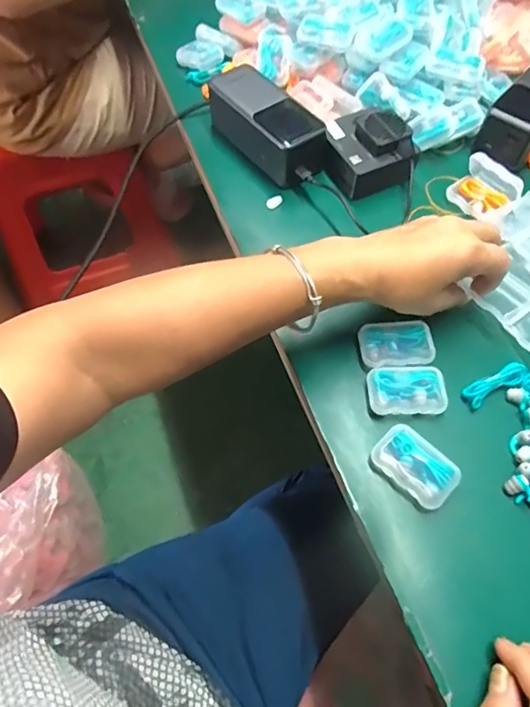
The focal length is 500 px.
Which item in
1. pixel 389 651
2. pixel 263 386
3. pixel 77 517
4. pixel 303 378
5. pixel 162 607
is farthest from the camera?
pixel 263 386

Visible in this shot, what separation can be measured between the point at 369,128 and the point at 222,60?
0.686 ft

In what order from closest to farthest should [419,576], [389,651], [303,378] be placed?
[419,576] < [303,378] < [389,651]

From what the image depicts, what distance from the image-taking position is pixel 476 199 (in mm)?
460

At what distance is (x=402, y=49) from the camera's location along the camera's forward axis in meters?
0.494

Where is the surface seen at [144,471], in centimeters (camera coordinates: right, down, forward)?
(-26.6, 26.2, 110.4)

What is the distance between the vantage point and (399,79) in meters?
0.500

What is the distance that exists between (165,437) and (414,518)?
851mm

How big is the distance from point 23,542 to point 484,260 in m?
0.629

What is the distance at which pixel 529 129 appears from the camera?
0.461m

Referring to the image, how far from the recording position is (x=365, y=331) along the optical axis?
0.386 m

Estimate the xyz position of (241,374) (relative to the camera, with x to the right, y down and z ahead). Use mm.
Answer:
(-53, 47, 1117)

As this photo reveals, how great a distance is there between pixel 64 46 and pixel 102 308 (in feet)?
2.343

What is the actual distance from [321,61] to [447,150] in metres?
0.157

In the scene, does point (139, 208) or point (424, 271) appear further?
point (139, 208)

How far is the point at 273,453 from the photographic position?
110.7 cm

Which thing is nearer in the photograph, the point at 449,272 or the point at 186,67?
the point at 449,272

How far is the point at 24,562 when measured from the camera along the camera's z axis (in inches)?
25.34

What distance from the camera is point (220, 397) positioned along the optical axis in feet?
3.679

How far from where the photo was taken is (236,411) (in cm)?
112.1

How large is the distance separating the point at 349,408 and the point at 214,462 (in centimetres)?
78.6

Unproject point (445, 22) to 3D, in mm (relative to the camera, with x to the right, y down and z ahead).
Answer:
(189, -345, 521)

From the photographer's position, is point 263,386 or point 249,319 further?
point 263,386
